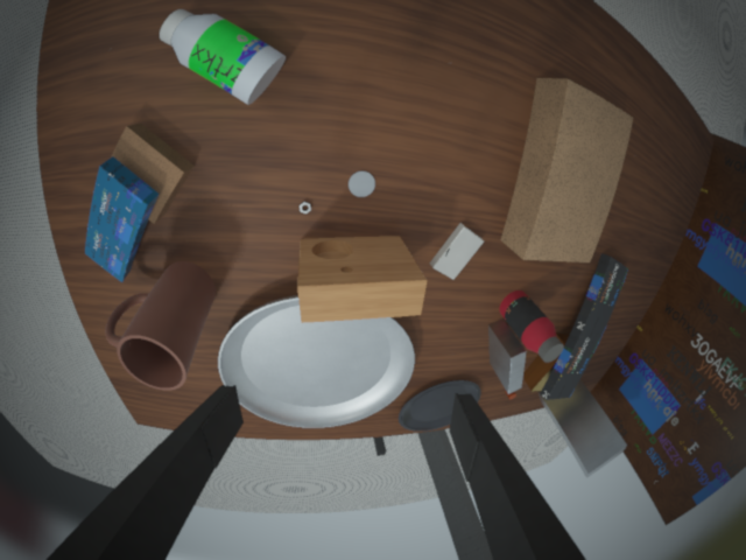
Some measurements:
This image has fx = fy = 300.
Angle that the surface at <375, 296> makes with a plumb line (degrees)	90
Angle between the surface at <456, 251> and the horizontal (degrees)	1
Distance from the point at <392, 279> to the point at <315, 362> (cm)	19
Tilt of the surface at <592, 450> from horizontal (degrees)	90
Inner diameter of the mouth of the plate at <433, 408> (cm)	14
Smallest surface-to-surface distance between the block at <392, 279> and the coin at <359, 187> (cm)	4
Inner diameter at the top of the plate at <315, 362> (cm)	24
